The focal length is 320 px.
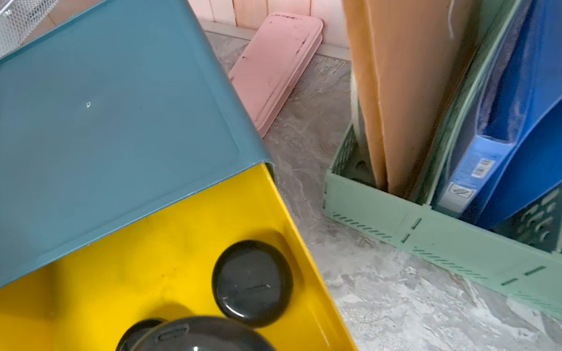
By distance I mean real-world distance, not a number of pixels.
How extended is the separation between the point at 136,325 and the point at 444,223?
9.72 inches

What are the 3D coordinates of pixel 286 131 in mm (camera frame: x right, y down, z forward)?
(2, -54, 445)

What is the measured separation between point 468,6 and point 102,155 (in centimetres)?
31.7

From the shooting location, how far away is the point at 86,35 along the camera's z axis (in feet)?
0.764

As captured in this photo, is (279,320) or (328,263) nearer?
(279,320)

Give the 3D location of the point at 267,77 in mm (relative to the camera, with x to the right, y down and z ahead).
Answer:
(-23, -125, 454)

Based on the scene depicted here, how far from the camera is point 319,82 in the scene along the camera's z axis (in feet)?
1.575

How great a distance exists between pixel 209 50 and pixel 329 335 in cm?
17.2

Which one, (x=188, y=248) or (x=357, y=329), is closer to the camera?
(x=188, y=248)

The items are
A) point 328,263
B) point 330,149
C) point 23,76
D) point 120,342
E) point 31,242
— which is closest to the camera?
point 31,242

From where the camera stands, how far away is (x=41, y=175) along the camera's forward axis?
0.571 ft

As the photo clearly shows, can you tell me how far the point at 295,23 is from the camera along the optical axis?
1.639 ft

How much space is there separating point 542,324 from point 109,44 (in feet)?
1.390

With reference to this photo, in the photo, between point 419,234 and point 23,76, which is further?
point 419,234

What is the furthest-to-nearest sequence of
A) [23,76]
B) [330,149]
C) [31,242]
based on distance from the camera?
[330,149]
[23,76]
[31,242]

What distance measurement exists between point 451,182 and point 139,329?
0.803ft

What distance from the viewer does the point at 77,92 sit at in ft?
0.671

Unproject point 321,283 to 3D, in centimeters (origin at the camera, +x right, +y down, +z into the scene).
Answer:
(1.7, 4.5, 14.7)

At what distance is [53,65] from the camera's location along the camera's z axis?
0.727 ft

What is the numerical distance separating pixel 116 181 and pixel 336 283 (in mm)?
258

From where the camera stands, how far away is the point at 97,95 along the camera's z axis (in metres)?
0.200

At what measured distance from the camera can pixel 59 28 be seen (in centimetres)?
24.1

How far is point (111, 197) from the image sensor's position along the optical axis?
0.529ft
